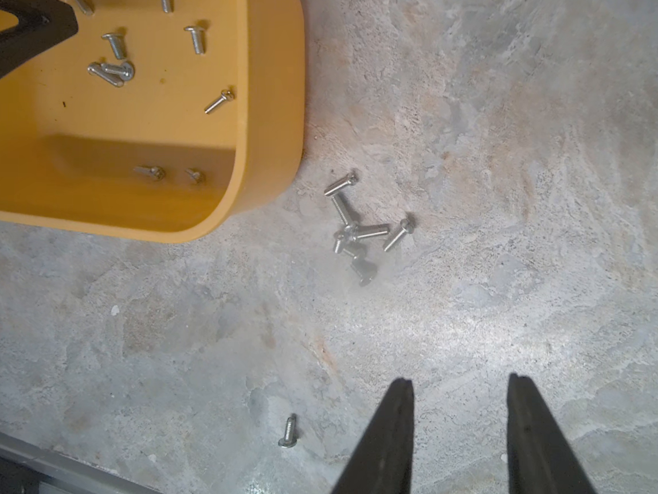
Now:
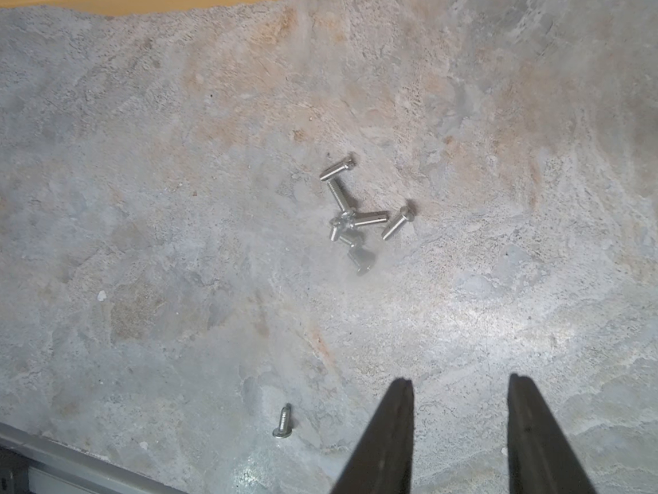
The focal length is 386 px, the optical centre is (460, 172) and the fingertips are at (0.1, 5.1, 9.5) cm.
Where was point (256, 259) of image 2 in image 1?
[263, 272]
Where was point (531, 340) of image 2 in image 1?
[527, 347]
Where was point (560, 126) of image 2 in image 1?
[550, 141]
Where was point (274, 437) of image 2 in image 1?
[279, 448]
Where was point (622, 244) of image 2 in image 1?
[612, 251]
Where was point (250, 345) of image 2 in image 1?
[257, 356]
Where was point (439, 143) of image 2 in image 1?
[436, 158]
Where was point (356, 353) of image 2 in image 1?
[359, 362]
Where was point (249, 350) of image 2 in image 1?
[255, 361]
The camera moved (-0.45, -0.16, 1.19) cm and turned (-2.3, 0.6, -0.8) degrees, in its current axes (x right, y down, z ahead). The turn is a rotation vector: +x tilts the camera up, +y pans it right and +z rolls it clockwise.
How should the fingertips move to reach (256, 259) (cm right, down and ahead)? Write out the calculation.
In image 1: (263, 272)
Lens distortion: small
Corrected for the turn = (263, 272) rotated by (2.3, -0.6, 0.8) degrees = (258, 253)
Shift in y = 253 − 259 = -6 px, too small to triangulate
Depth by eye ≈ 25.5 cm
Right of the camera ≈ -13.5 cm
Down from the camera ≈ 5.3 cm
Offset = (right, down, depth) − fingertips = (-13.5, 5.3, 25.5) − (0.1, 5.1, 9.5) = (-13.6, 0.2, 16.0) cm
Between the fingers? no
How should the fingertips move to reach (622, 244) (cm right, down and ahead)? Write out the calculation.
In image 1: (612, 251)
Lens distortion: small
Corrected for the turn = (612, 251) rotated by (2.3, -0.6, 0.8) degrees = (605, 237)
Shift in x = 605 − 622 = -17 px
Pixels from centre = 605 − 460 = 145 px
Depth = (focal length × move right − pixels from centre × move ahead) / shift = (386 × (-0.45) − 145 × 1.19) / (-17) = (-173.7 − 172.55) / (-17) = -346.25 / (-17) = 20.4 cm
Right of the camera ≈ 8.6 cm
Down from the camera ≈ 3.5 cm
Offset = (right, down, depth) − fingertips = (8.6, 3.5, 20.4) − (0.1, 5.1, 9.5) = (8.5, -1.6, 10.9) cm
Between the fingers? no
